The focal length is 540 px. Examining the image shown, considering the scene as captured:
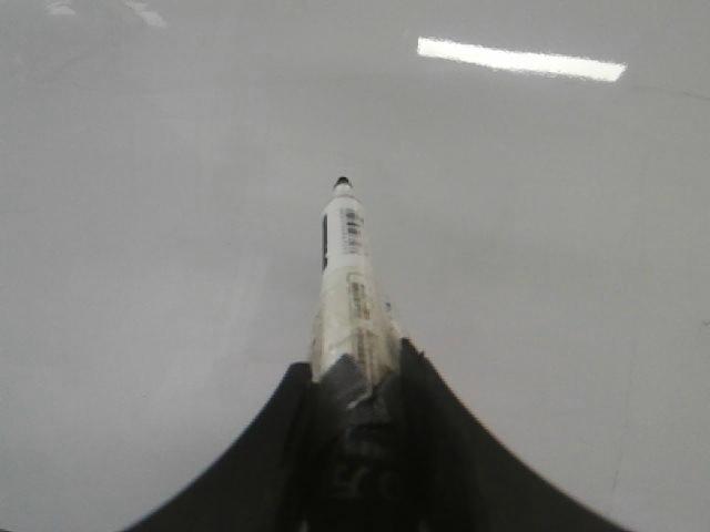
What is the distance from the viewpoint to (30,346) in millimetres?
339

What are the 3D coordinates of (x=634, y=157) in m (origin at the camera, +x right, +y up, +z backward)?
(0.126, 0.043, -0.247)

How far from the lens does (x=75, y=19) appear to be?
0.906ft

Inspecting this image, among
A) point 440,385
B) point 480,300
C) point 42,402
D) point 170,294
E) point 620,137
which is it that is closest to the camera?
point 440,385

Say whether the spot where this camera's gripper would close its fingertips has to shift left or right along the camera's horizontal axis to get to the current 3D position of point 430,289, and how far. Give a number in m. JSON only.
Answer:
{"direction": "right", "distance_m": 0.038}

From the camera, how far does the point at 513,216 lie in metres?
0.26

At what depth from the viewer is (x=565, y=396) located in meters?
0.28

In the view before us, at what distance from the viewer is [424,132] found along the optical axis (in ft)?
0.85

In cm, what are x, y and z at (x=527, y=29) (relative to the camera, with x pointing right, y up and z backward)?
(7.7, 9.8, -24.1)

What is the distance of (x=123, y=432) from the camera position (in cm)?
34.4

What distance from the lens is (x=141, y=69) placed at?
27.7 cm

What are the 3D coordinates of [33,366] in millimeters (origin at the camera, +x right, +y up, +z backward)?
(-197, -70, -342)

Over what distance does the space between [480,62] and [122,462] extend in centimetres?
31.7

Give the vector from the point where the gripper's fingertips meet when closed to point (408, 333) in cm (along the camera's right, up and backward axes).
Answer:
(2.7, -1.0, -17.3)

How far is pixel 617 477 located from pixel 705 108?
0.19m

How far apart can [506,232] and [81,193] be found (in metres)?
0.23

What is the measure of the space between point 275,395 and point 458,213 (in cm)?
18.7

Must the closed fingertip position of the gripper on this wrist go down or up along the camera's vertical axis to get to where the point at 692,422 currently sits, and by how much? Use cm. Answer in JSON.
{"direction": "down", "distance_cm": 5.2}

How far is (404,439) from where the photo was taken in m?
0.08

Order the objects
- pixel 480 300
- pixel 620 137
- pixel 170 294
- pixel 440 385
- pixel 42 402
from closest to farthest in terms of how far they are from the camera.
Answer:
pixel 440 385 < pixel 620 137 < pixel 480 300 < pixel 170 294 < pixel 42 402

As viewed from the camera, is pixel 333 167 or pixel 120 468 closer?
pixel 333 167

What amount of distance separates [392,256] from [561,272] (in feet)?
0.27

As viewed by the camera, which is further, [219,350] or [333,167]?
[219,350]

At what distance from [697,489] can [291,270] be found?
0.24 meters

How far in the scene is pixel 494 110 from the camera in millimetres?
252

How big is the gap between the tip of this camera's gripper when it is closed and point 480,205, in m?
0.17

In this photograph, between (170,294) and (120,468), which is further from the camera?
(120,468)
